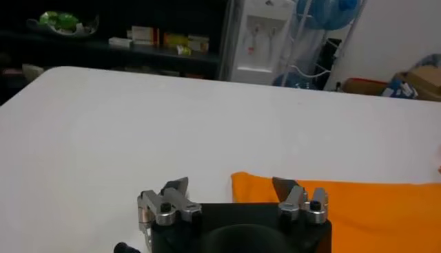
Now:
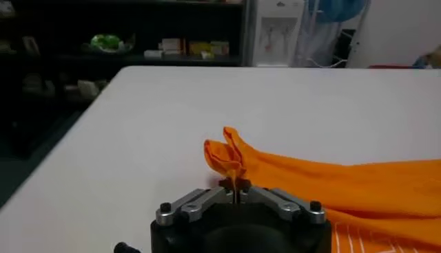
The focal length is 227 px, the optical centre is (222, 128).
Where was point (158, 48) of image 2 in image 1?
[126, 36]
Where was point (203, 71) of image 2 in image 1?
[171, 85]
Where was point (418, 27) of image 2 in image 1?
[399, 45]
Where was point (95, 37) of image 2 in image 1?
[46, 14]
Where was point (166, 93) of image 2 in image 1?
[105, 121]
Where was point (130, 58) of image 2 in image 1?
[91, 44]
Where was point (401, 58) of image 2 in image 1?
[380, 74]
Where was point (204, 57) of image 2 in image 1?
[180, 52]
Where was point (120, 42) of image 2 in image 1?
[79, 24]
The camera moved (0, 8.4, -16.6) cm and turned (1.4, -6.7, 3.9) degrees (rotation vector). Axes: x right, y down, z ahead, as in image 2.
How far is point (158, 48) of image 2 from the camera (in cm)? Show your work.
In image 1: (126, 36)
Lens distortion: small
Corrected for the turn = (126, 36) rotated by (-1.4, 6.7, -3.9) degrees = (151, 52)
Disparity in x = 151 - 158 = -7 px, too small to triangulate
Depth ~ 184.1 cm
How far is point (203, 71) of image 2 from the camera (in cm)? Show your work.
In image 1: (171, 85)
Lens distortion: small
Corrected for the turn = (171, 85) rotated by (-1.4, 6.7, -3.9) degrees = (196, 94)
Disparity in y = 94 - 71 = 23 px
Pixels from centre = 94 - 128 = -34 px
Depth = (focal length * move down - pixels from centre * move ahead) / disparity = (227 * 8.4 - (-34) * (-16.6)) / 23 = (1906.8 - 564.4) / 23 = 1342.4 / 23 = 58.4 cm
